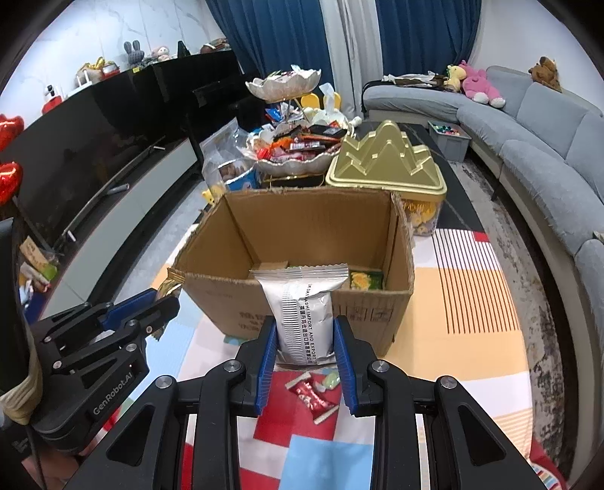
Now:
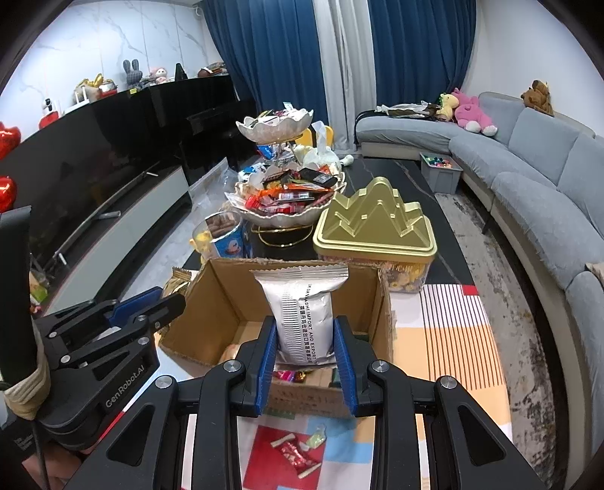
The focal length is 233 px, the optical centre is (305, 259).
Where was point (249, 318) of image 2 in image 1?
[262, 259]
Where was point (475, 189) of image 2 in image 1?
[484, 157]
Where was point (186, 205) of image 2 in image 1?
[194, 176]
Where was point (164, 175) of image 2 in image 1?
[171, 148]
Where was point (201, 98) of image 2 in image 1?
[205, 73]
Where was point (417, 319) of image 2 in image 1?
[431, 260]
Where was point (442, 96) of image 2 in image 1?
[450, 68]
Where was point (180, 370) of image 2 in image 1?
[191, 317]
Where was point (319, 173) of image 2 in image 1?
[329, 127]
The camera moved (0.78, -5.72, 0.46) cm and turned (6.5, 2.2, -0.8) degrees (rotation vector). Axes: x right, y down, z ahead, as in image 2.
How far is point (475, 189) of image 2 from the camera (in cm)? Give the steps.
Same point in image 1: (484, 157)
Lens distortion: too large to triangulate
Estimated depth ~ 109.4 cm
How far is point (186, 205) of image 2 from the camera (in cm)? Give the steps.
Same point in image 1: (194, 176)
Lens distortion: too large to triangulate
Estimated depth ~ 165.9 cm
